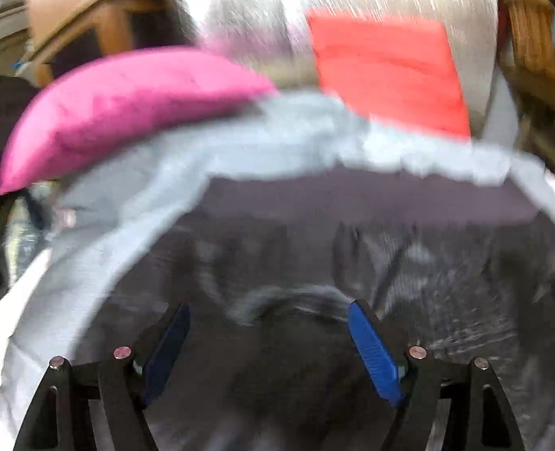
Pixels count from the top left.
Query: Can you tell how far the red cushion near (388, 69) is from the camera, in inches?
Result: Somewhere near 17.9 inches.
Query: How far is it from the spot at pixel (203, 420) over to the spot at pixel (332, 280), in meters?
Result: Somewhere around 0.111 meters.
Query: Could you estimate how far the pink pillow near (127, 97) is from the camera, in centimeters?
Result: It's roughly 21.3 centimeters from the lens.
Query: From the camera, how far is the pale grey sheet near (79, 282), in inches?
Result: Estimated at 8.6 inches.
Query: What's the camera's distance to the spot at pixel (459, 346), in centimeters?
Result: Looks like 9.8 centimeters.
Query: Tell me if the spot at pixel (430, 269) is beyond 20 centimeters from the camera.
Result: No.
